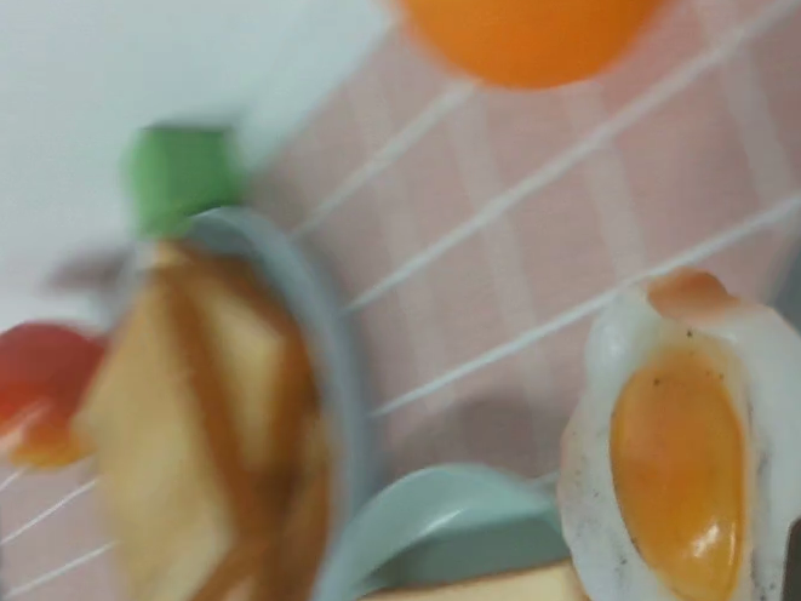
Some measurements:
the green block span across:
4.6 cm
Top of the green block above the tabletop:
3.5 cm
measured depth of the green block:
44.8 cm
